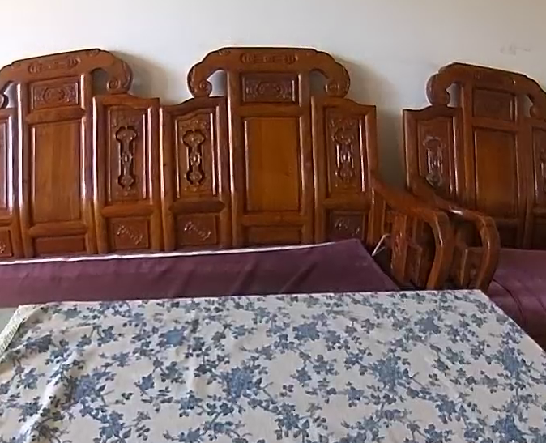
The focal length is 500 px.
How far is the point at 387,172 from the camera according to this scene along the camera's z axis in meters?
1.743

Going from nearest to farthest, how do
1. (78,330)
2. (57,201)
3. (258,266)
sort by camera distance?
(78,330) < (258,266) < (57,201)

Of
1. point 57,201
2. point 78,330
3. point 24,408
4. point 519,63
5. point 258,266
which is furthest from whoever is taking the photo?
point 519,63

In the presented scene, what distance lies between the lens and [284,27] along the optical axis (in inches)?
63.17

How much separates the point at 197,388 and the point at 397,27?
4.723 feet

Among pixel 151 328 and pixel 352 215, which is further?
pixel 352 215

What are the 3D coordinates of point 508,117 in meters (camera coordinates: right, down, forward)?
(0.865, -0.415, 1.685)

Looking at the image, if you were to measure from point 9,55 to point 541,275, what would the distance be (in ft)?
6.222

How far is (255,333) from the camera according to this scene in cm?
84.1

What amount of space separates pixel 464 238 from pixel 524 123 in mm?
727

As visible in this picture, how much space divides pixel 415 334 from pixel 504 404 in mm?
228

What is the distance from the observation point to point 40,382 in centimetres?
67.2

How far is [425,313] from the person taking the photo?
93.5 cm

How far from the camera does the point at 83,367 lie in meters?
0.718

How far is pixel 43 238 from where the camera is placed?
5.073 feet

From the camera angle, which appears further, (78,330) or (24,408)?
(78,330)

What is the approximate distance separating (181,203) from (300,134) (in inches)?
17.53

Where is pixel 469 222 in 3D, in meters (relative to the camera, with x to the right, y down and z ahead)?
(0.511, -0.013, 1.234)

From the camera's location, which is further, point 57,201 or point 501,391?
point 57,201

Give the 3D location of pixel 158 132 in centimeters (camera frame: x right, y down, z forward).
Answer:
(-36.4, -29.7, 157.5)

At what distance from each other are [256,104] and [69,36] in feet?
2.244

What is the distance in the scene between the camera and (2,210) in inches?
60.08

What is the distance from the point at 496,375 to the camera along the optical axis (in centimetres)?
72.6
